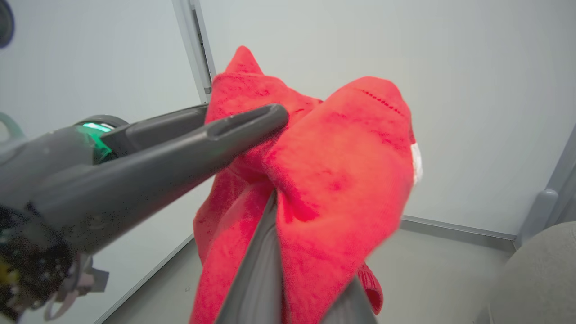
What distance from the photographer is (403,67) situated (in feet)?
1.69

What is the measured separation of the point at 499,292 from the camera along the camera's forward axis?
1.178ft

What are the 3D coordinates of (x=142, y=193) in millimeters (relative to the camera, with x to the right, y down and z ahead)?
(-53, 12, 80)

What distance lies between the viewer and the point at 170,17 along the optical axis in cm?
56.7

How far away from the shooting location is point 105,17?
0.44m

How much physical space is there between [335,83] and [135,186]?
1.944 feet

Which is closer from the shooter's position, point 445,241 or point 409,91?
point 409,91

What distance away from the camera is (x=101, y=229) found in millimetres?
77

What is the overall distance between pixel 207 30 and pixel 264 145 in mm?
746

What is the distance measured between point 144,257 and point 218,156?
2.230 feet

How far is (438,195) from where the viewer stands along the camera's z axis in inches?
24.13

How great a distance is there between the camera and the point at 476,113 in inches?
19.42

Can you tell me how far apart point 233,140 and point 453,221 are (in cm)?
75.5

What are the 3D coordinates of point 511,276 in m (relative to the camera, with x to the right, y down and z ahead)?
(0.363, 0.188, 0.339)

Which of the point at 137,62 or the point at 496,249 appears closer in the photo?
the point at 137,62

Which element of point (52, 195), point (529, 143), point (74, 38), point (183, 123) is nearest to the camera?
point (52, 195)

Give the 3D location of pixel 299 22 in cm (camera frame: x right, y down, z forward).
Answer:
(3.0, -35.7, 56.2)

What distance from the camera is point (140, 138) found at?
4.76 inches

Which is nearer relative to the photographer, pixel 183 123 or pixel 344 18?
pixel 183 123

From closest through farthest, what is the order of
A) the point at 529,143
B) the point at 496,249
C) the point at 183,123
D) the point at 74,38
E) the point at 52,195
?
the point at 52,195 → the point at 183,123 → the point at 74,38 → the point at 529,143 → the point at 496,249

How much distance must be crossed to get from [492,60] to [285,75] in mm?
481

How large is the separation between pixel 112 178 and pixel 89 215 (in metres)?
0.01

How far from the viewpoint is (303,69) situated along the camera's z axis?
0.62 metres
